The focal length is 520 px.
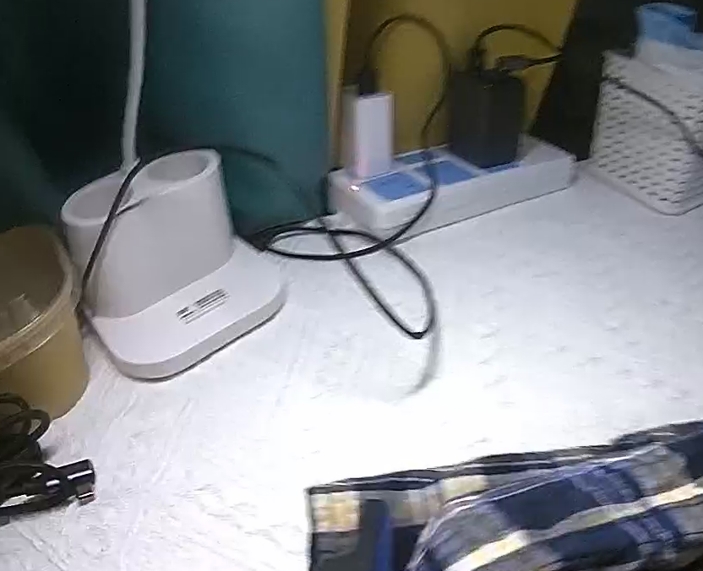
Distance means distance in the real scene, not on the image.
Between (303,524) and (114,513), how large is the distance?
3.16 inches

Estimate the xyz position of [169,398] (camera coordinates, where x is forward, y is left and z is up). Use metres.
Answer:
(0.234, 0.088, -0.050)

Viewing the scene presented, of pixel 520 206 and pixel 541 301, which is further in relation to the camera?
pixel 520 206

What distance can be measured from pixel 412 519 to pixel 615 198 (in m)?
0.329

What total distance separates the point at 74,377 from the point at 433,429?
173 mm

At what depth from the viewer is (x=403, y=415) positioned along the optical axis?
223 millimetres

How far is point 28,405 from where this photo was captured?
0.196 m

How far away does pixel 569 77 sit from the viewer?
381 mm

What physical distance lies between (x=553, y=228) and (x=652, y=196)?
0.357ft

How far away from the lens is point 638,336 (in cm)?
25.8

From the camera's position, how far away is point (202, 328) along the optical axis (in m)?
0.257

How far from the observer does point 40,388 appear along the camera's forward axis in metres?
0.205

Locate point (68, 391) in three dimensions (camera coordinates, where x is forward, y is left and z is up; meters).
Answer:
(0.224, 0.139, -0.045)

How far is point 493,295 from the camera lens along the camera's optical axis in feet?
0.947

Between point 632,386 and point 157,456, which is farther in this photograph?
point 632,386

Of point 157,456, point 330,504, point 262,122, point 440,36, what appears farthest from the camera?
point 440,36

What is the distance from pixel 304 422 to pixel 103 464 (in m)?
0.094

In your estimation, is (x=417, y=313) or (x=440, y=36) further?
(x=440, y=36)

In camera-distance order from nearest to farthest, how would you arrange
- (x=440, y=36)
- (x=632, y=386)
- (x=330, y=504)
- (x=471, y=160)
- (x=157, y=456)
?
1. (x=330, y=504)
2. (x=157, y=456)
3. (x=632, y=386)
4. (x=440, y=36)
5. (x=471, y=160)

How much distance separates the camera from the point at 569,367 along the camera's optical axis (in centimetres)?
24.1

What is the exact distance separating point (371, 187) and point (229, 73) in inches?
4.98

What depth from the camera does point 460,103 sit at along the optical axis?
34.7 centimetres

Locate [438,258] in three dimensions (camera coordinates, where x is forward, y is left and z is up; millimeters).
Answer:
(317, -52, 17)
